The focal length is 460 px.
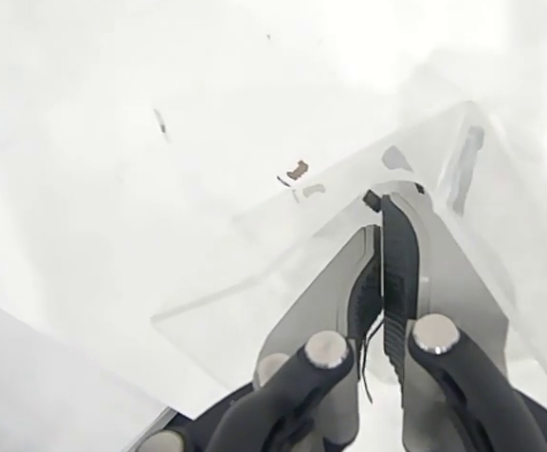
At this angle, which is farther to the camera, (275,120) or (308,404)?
(275,120)

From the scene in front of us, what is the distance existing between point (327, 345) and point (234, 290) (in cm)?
9.8

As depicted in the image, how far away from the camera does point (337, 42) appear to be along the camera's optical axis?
10.4cm

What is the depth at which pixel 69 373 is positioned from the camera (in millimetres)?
2267

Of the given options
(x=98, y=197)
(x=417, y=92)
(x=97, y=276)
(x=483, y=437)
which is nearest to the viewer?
(x=483, y=437)

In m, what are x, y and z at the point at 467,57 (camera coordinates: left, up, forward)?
(-0.043, 0.037, 0.092)

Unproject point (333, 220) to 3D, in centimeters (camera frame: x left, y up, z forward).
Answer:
(-2.0, 0.2, 13.7)

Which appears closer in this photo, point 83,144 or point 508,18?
point 508,18

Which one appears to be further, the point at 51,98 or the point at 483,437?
the point at 51,98

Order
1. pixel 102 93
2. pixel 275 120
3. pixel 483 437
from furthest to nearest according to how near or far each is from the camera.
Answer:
1. pixel 102 93
2. pixel 275 120
3. pixel 483 437

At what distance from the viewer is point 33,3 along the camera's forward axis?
0.141m

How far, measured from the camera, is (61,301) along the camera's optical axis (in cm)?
25.2

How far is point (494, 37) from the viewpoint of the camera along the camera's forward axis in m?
0.087

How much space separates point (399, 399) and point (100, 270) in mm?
140

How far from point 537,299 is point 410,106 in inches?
2.67

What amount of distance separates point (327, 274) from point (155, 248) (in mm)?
97

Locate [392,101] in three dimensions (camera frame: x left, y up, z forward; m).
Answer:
(-0.030, 0.030, 0.106)

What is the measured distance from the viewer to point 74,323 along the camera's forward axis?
263 mm

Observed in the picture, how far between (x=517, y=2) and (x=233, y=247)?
115 mm

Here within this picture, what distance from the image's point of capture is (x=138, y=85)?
14.0cm

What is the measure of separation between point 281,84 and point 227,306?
10.1cm

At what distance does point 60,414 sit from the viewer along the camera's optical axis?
8.834 feet

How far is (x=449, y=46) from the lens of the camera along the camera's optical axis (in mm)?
92
